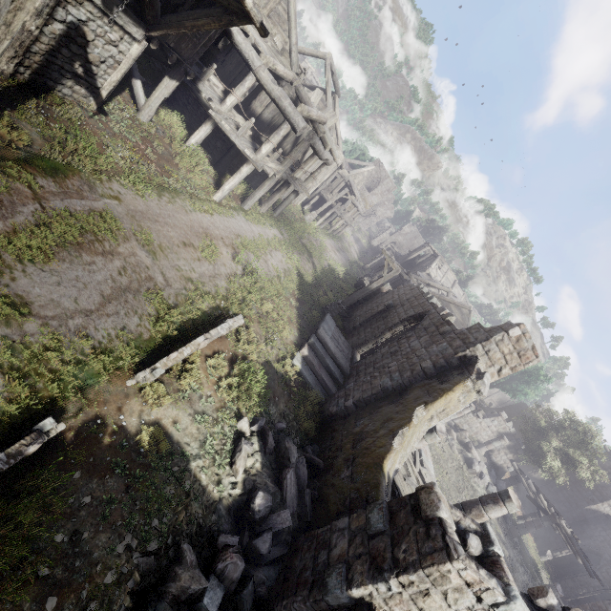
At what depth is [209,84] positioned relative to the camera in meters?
13.2

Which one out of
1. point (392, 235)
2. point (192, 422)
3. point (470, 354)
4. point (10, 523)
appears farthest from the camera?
point (392, 235)

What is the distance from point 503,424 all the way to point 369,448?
73.3ft

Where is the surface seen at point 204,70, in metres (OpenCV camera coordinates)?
(-4.44, -10.36, 13.45)

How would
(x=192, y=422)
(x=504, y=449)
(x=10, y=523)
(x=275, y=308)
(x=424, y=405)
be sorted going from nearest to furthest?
(x=10, y=523) → (x=192, y=422) → (x=424, y=405) → (x=275, y=308) → (x=504, y=449)

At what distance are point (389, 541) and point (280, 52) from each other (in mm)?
18054

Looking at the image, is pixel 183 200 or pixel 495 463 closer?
pixel 183 200

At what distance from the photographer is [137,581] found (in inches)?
180

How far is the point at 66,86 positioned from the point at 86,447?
379 inches

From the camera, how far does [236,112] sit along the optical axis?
1441 centimetres

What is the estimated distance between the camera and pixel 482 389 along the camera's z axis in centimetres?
825

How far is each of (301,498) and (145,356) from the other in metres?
4.81

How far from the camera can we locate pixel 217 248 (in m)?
10.7

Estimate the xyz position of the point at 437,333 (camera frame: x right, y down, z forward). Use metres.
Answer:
(5.04, 1.07, 11.65)

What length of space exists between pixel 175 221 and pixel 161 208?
52cm

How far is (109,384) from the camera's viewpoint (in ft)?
18.3

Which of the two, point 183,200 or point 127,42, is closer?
point 127,42

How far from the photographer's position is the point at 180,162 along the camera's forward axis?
1220 cm

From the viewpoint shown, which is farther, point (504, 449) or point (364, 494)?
point (504, 449)

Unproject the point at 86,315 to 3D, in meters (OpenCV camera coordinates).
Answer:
(-4.11, 0.19, 5.73)

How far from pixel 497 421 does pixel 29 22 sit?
3186cm

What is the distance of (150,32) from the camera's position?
27.7 ft

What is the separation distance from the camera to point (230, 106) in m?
12.7
